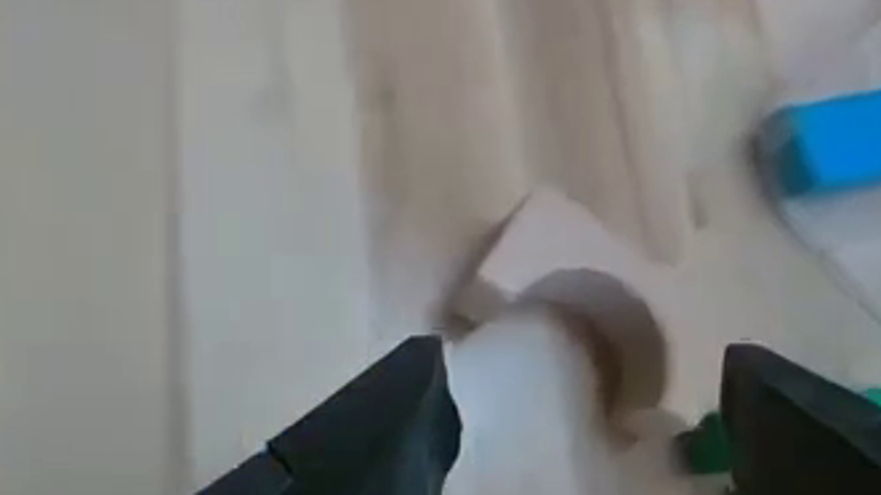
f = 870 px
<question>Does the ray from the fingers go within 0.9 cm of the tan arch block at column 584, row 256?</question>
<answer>no</answer>
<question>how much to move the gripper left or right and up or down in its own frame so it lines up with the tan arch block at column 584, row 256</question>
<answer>right by 0.6 cm, down by 2.0 cm</answer>
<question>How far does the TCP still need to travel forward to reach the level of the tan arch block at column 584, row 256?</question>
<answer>8.7 cm</answer>
